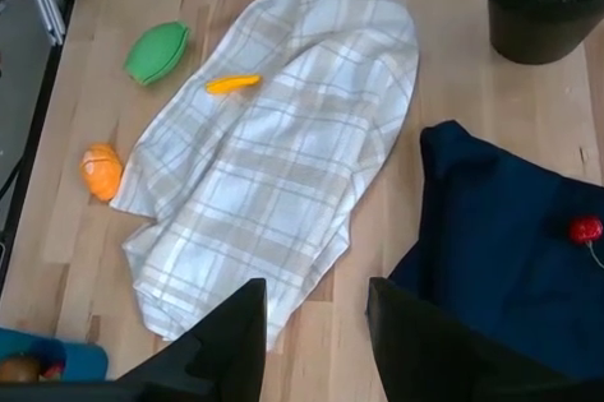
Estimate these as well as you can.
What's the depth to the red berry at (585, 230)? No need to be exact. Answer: 320 millimetres
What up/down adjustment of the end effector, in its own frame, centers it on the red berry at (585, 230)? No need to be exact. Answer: down 62 millimetres
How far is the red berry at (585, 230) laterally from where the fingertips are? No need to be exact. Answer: right 224 millimetres
